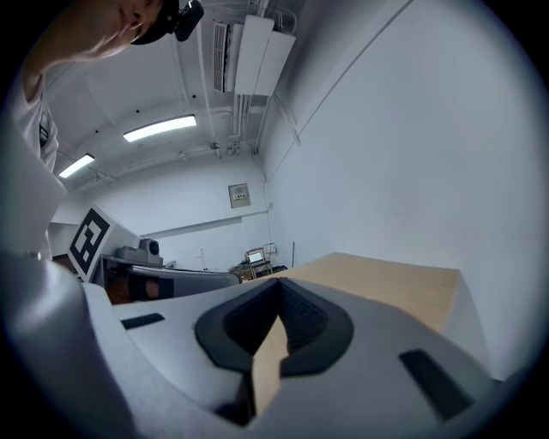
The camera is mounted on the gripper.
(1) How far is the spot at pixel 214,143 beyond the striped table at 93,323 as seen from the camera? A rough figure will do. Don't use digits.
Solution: Not in frame.
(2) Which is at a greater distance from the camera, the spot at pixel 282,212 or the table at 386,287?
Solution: The spot at pixel 282,212.
